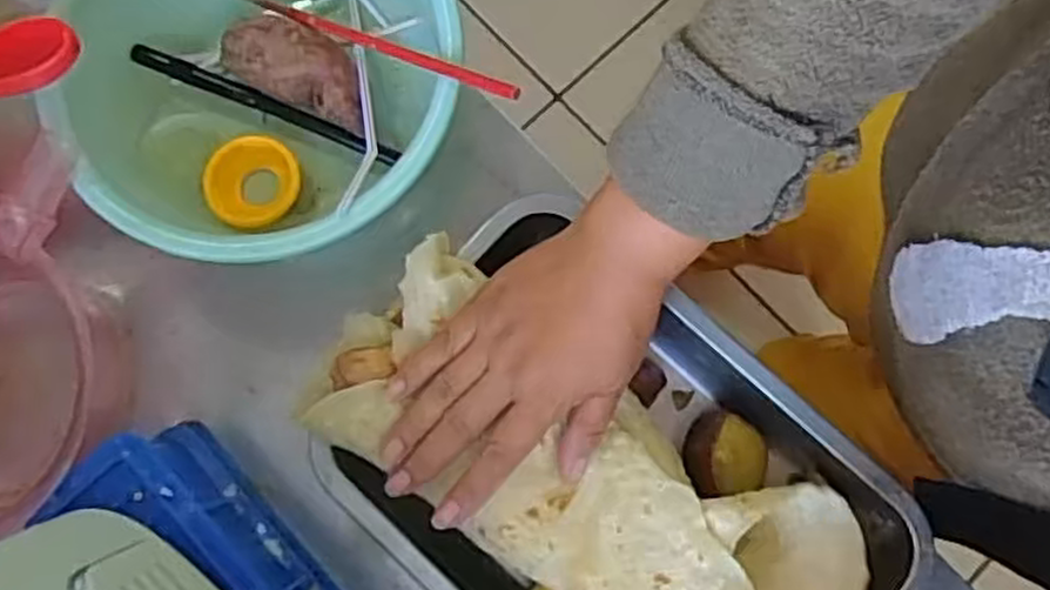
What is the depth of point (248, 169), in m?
0.510
